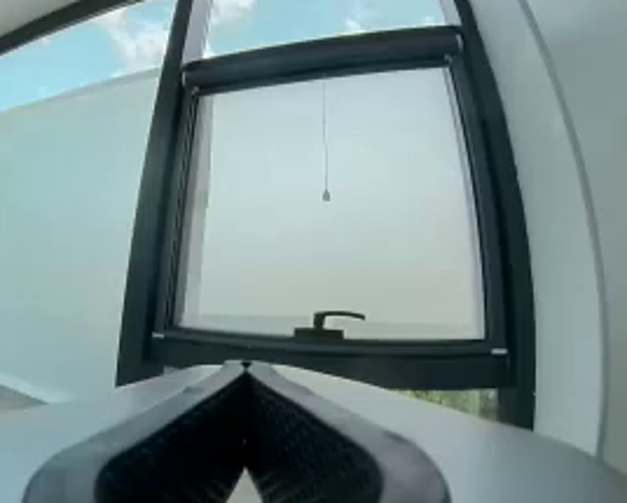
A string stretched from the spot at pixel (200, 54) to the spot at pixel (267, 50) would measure 0.299 m.
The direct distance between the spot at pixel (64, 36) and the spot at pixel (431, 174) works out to 1.776 m.
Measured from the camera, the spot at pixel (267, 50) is 0.944 m away.
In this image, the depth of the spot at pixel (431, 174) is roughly 0.918 m.
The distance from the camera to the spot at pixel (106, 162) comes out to 1.040 m.
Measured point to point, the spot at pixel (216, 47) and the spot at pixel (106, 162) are 0.577 m apart.
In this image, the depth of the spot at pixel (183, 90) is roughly 0.963 m.
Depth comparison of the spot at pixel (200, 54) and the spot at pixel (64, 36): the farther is the spot at pixel (64, 36).
